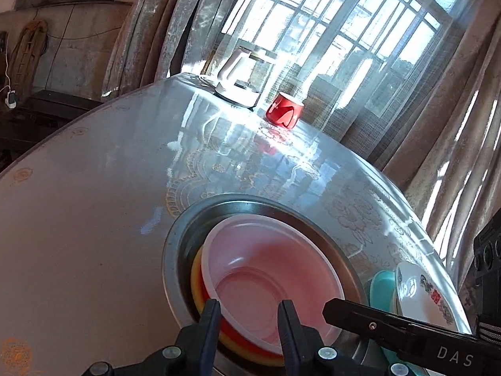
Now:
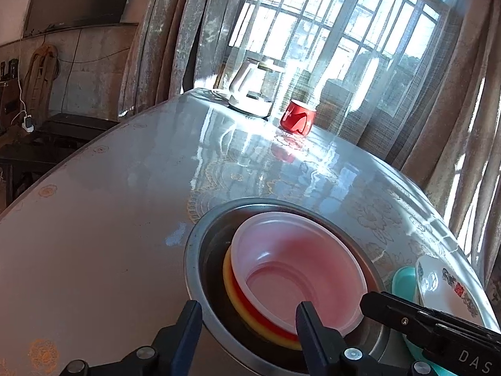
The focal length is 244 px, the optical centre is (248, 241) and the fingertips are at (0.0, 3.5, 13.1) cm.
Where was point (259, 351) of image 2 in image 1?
[231, 356]
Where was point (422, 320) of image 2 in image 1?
[392, 323]
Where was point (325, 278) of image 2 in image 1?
[299, 285]
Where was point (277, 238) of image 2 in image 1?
[251, 243]
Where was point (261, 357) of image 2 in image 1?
[234, 362]
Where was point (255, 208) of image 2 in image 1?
[233, 206]
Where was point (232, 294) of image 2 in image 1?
[198, 300]
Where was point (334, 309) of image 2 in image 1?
[308, 316]
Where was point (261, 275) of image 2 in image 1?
[232, 281]
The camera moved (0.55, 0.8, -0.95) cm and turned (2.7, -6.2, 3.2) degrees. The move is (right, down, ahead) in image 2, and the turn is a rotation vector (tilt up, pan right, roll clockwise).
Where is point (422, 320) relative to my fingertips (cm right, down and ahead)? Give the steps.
In image 1: (392, 323)
Lens distortion: too large to triangulate
Estimated depth ≈ 11.2 cm
Right of the camera ≈ 10.4 cm
Down from the camera ≈ 4.7 cm
Offset = (right, down, depth) − fingertips = (10.4, 4.7, 11.2) − (0.0, 3.5, 13.1) = (10.4, 1.2, -1.9) cm
Between the fingers? no
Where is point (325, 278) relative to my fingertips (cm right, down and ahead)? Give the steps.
In image 1: (299, 285)
Lens distortion: too large to triangulate
Estimated depth ≈ 21.1 cm
Right of the camera ≈ 7.0 cm
Down from the camera ≈ 3.3 cm
Offset = (right, down, depth) − fingertips = (7.0, 3.3, 21.1) − (0.0, 3.5, 13.1) = (7.0, -0.2, 8.0) cm
Between the fingers? no
